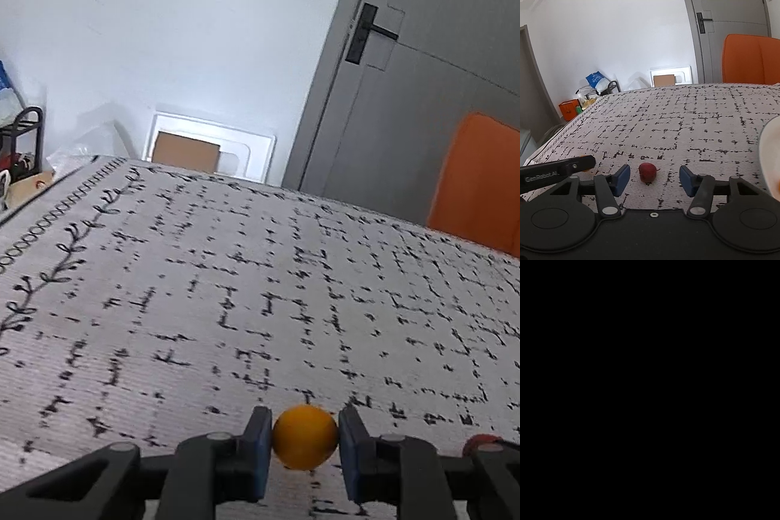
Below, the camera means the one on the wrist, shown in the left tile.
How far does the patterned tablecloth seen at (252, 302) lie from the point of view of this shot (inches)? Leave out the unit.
10.3
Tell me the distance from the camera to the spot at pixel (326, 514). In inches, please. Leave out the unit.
5.9
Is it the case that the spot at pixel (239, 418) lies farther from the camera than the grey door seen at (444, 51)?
No.
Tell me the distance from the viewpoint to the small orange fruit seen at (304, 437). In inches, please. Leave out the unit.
4.9
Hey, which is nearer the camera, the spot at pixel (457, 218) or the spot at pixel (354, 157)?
spot at pixel (457, 218)
